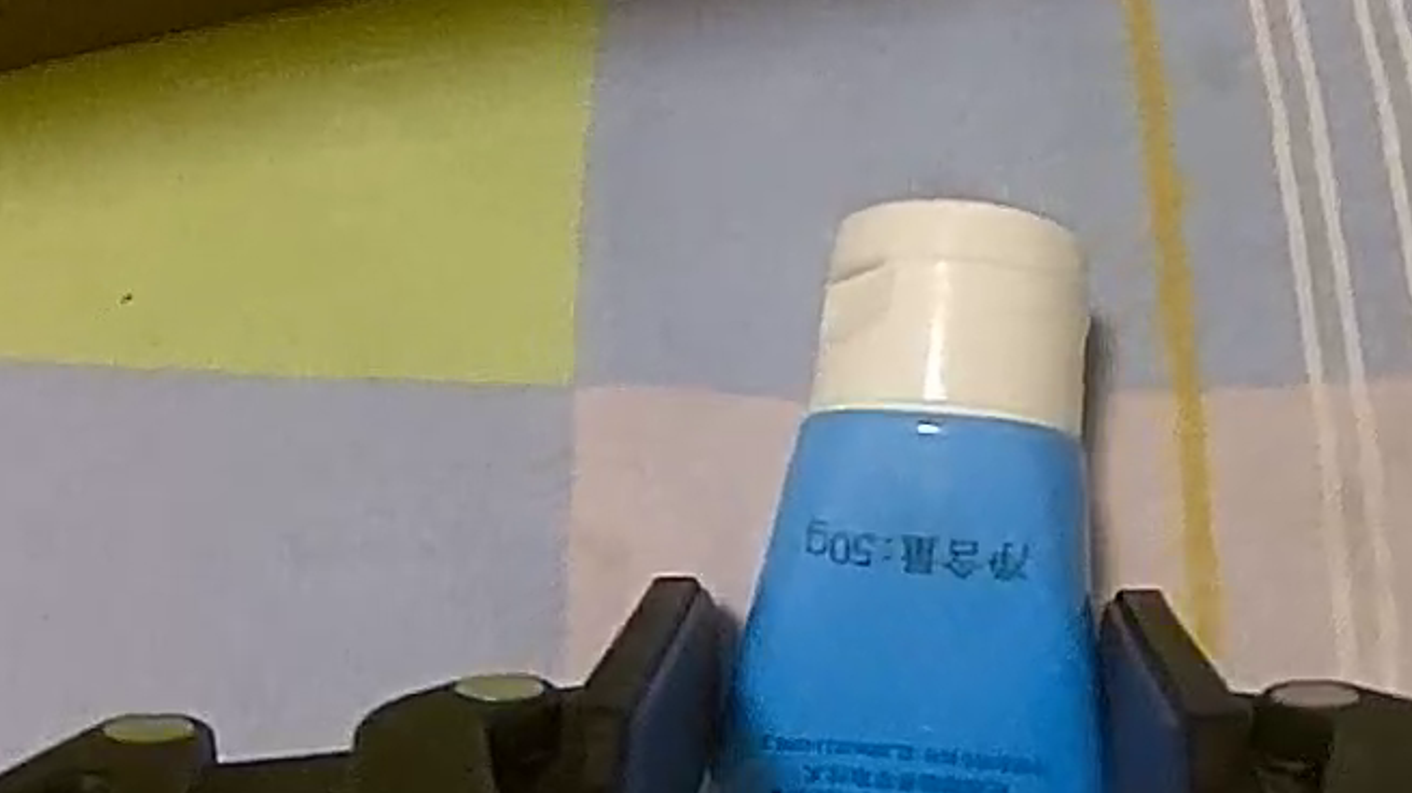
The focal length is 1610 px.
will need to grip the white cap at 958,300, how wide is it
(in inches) I'd say 1.1 in.
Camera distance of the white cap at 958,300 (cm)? It's roughly 16.1 cm from the lens.
